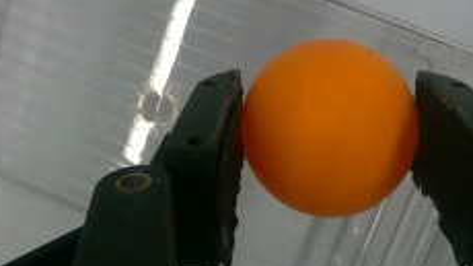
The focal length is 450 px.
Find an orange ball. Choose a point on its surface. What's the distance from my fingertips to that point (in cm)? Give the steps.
Where the fingertips would meet: at (328, 108), depth ≈ 11.4 cm
Orange ball: at (330, 108), depth ≈ 8.0 cm
Ahead = object depth − fingertip depth = 8.0 − 11.4 = -3.4 cm
Right of the fingertips ≈ -0.2 cm
Down from the fingertips ≈ -0.2 cm
Total distance = √(ahead² + right² + down²) = √((-3.4)² + (-0.2)² + (-0.2)²) = 3.4 cm
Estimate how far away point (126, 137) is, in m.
0.25
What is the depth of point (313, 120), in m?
0.08
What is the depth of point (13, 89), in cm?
25.7
